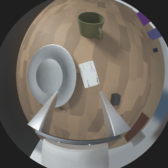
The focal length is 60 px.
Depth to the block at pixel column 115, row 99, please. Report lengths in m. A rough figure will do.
0.17 metres or so.
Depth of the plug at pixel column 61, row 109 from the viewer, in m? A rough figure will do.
Roughly 0.21 metres.
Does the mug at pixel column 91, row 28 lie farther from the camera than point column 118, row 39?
no
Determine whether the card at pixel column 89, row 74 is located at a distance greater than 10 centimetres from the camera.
yes
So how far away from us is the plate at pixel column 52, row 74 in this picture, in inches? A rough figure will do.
8 inches, roughly.
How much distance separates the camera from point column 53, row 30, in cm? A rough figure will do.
Its depth is about 16 centimetres.
